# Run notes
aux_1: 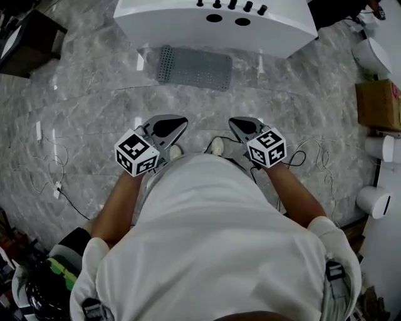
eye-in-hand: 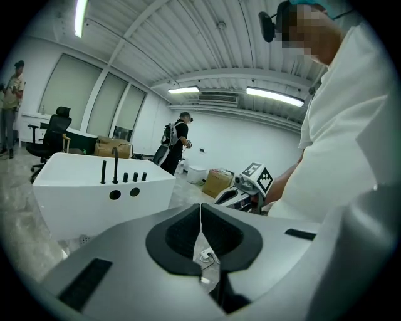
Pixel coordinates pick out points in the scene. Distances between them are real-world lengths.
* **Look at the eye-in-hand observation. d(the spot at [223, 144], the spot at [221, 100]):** 1.39 meters
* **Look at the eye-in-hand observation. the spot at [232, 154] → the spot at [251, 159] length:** 0.62 meters
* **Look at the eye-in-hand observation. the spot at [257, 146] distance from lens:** 2.67 meters
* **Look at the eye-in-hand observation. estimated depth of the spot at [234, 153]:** 2.97 meters
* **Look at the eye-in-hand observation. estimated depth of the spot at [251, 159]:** 2.72 meters
